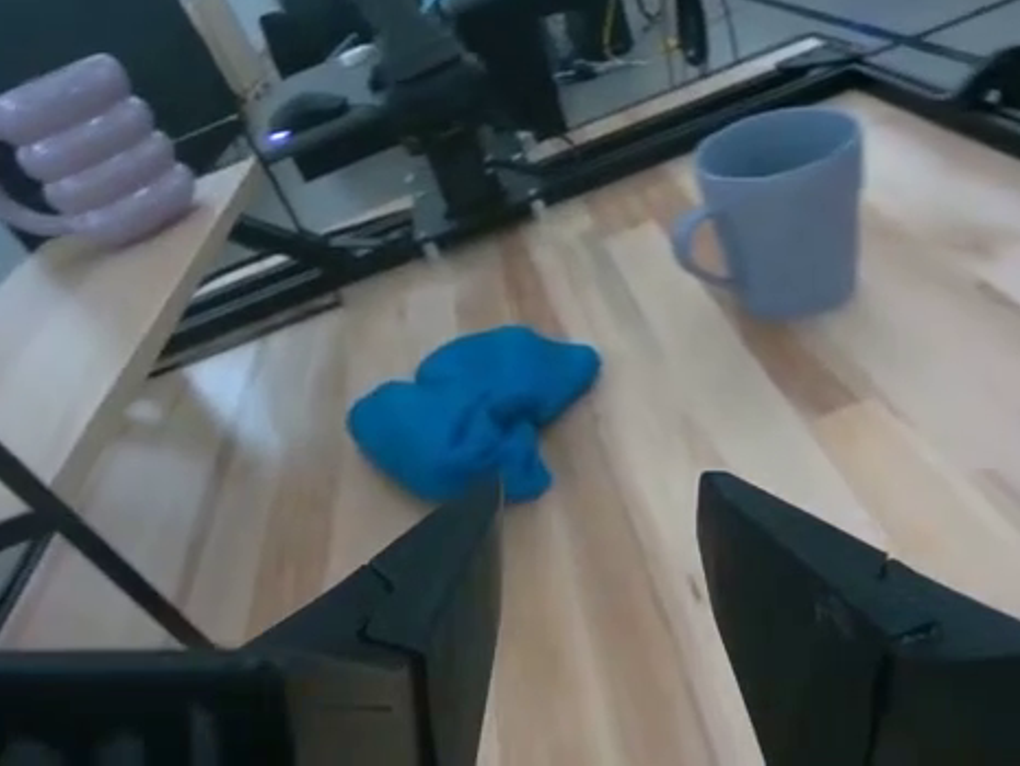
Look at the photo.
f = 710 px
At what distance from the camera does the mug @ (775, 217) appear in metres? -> 0.374
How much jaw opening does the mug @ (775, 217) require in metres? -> 0.092
